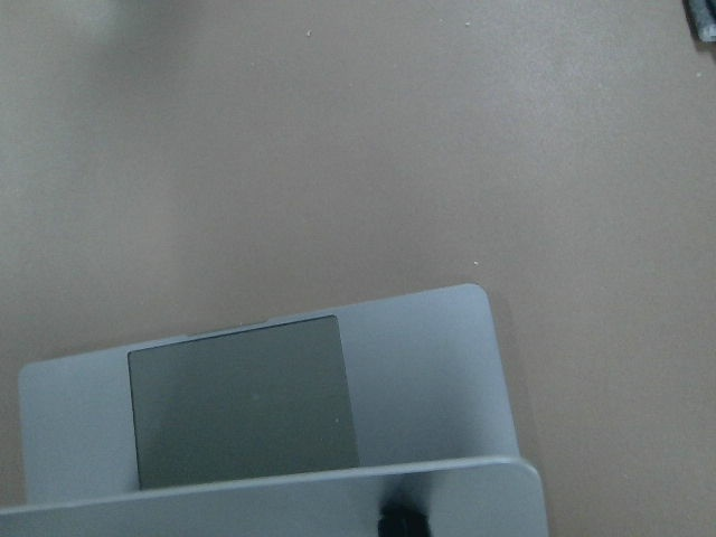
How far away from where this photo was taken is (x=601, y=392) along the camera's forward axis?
270mm

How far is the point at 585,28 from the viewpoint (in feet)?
0.96

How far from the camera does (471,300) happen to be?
28.4cm

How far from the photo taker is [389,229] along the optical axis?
0.30m

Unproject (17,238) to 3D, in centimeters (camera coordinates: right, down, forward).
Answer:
(-23.9, -2.0, 36.1)

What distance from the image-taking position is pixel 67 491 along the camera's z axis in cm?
32.3

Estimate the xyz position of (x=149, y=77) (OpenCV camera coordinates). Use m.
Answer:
(-0.143, -0.129, 0.351)

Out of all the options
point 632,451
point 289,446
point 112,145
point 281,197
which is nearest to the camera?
point 632,451

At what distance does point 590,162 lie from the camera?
28.4cm

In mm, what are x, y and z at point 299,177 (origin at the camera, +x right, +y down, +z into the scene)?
(-37, -55, 320)

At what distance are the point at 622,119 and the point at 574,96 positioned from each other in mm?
28

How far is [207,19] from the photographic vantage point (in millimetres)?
346

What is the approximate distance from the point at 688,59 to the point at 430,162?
14.8 centimetres

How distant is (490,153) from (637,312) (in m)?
0.12

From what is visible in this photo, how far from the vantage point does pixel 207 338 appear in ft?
1.03

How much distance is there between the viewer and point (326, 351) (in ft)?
0.97

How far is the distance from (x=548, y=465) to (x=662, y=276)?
0.12 metres

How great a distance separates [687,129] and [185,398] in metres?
0.32

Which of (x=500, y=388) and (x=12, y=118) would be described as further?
(x=12, y=118)

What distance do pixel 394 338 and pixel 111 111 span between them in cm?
24.9

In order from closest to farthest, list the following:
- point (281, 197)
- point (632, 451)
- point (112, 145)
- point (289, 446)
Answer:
point (632, 451) < point (289, 446) < point (281, 197) < point (112, 145)

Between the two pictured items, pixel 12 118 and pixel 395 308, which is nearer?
pixel 395 308
